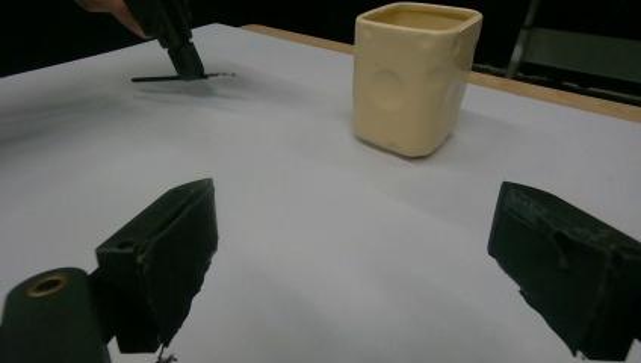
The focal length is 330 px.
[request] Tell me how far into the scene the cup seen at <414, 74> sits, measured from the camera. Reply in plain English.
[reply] It's about 24.3 cm away.
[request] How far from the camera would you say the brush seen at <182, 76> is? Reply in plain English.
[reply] The camera is 38.0 cm from the brush seen at <182, 76>.
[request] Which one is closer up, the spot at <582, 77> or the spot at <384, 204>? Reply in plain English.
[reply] The spot at <384, 204> is nearer the lens.
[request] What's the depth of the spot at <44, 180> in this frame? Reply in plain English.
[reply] It's 29.0 cm away.
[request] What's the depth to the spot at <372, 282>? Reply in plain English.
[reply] Estimated at 20.1 cm.
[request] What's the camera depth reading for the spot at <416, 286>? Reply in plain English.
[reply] 19.8 cm or so.
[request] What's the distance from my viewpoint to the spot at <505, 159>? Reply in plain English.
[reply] Approximately 29.3 cm.
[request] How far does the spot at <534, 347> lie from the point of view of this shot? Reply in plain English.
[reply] Maybe 16.8 cm.
